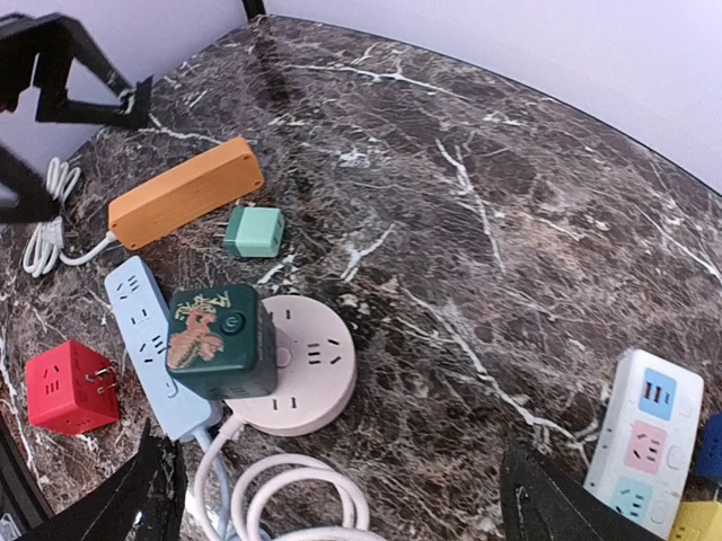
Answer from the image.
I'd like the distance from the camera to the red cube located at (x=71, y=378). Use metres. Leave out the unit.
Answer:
0.233
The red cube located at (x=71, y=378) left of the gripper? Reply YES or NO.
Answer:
YES
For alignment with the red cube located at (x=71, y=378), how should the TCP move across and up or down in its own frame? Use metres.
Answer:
0.212 left and 0.086 down
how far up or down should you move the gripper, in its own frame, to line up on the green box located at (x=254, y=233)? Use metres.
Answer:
0.022 down
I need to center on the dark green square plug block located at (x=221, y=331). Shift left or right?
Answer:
left
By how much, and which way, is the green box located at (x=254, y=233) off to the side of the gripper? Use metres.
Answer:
0.083 left
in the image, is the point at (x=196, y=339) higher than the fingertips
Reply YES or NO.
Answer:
YES
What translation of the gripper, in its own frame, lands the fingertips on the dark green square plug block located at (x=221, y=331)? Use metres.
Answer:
0.072 left, 0.032 down and 0.108 forward
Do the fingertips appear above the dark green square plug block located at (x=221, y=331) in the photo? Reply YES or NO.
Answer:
NO
